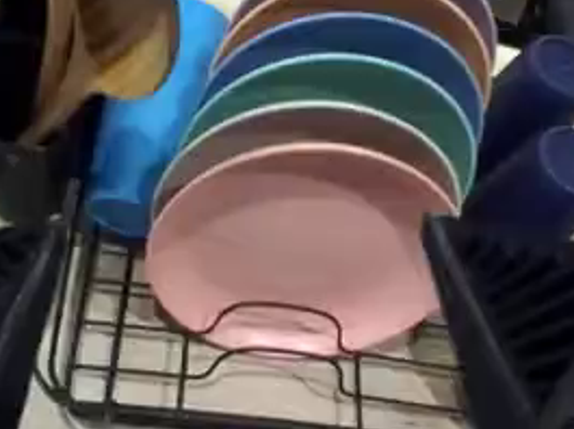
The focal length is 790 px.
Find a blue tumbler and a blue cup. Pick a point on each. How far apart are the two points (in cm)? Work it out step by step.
Blue tumbler: pixel (549, 83), depth: about 51.1 cm
Blue cup: pixel (549, 189), depth: about 47.1 cm
Offset across the image: about 6.9 cm
Depth offset = 51.1 - 47.1 = 4.0 cm
Total distance = sqrt(offset across the image^2 + depth offset^2) = sqrt(6.9^2 + 4.0^2) = 8.0 cm
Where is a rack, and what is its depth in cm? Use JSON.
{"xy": [133, 373], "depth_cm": 47.8}
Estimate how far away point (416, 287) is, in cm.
46.6
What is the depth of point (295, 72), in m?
0.416
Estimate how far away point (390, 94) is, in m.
0.424
